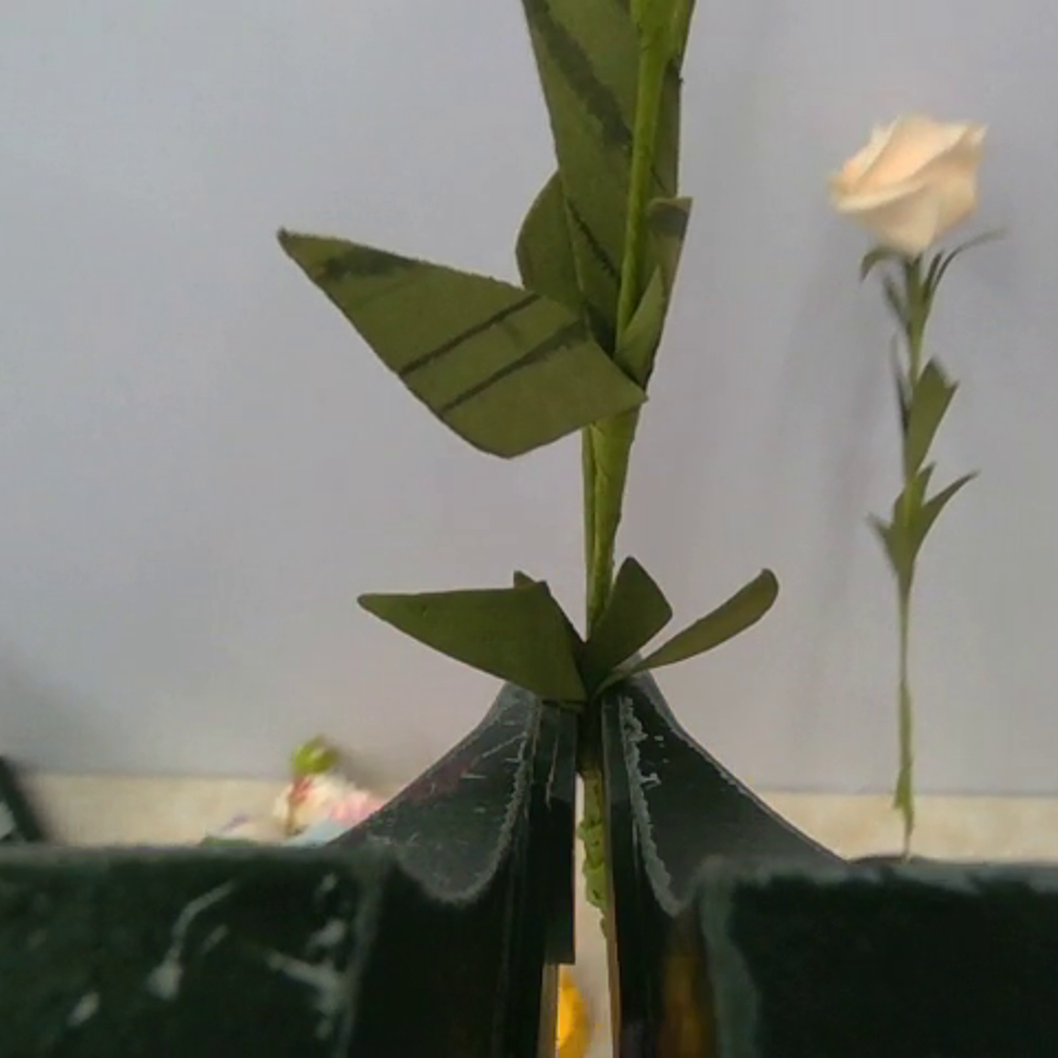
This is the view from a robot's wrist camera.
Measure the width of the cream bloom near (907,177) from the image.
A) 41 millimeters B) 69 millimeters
A
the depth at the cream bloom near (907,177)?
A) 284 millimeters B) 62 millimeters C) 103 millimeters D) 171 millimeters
A
